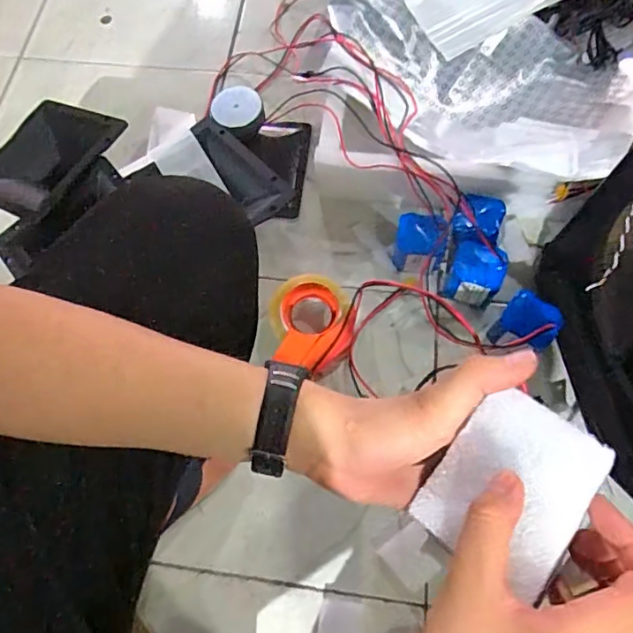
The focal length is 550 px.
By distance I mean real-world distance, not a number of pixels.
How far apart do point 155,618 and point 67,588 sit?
363mm

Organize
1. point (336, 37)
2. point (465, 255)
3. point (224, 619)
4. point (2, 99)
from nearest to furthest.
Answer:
point (224, 619) → point (465, 255) → point (336, 37) → point (2, 99)

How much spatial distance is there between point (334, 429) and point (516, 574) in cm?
10.8

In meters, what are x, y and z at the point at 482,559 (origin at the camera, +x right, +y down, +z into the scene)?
(0.075, 0.109, 0.262)

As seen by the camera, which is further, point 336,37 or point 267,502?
point 336,37

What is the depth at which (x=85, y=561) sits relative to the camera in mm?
387

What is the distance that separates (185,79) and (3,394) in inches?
32.45

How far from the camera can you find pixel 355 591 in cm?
69.7

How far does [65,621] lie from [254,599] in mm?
368

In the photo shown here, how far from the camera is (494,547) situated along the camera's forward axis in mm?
261

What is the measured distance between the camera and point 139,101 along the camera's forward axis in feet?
3.265

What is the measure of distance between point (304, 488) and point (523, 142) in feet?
1.929

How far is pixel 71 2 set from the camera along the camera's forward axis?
997 mm

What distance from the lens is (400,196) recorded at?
852mm

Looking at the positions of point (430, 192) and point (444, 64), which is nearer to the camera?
point (430, 192)

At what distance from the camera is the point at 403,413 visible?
297 mm

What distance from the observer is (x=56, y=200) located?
27.63 inches

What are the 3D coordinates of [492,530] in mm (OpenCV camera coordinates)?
(80, 97, 263)

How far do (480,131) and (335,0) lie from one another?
0.331 metres

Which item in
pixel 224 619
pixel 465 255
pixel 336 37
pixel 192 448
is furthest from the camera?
pixel 336 37

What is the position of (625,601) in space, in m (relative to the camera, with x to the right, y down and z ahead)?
(0.132, 0.121, 0.250)

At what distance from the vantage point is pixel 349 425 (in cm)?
30.8

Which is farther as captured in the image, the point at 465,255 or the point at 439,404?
the point at 465,255
